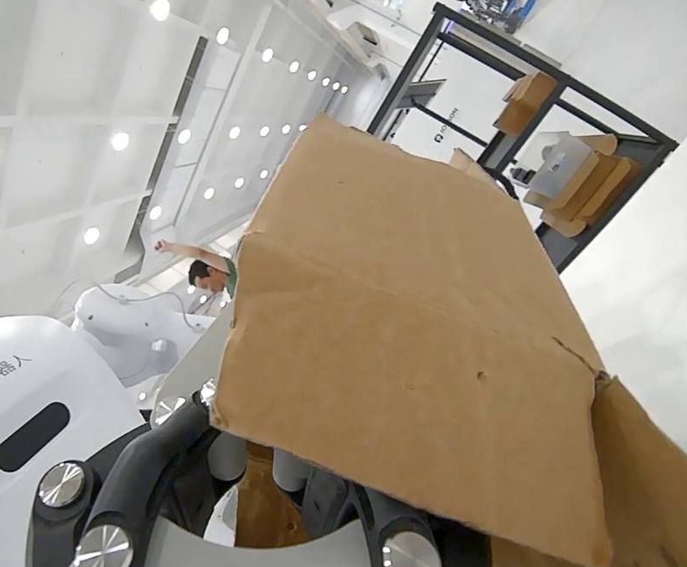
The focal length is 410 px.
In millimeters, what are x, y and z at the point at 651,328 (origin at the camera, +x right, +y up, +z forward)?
(281, -43, 418)

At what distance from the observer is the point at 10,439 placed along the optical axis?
0.268 metres

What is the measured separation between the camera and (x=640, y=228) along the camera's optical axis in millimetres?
519

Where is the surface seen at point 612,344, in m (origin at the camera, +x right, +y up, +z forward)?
(0.264, -0.064, 0.451)

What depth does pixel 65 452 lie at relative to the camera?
0.984 feet

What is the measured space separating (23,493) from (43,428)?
0.049m

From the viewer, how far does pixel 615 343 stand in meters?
0.449

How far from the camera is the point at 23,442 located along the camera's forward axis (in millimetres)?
275

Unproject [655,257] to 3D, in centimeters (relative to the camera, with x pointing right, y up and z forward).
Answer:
(31.9, 2.5, 46.7)

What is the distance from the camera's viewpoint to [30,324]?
34.8cm

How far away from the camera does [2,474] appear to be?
25.4cm

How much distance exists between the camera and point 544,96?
1.264 m

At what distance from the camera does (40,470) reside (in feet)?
0.909
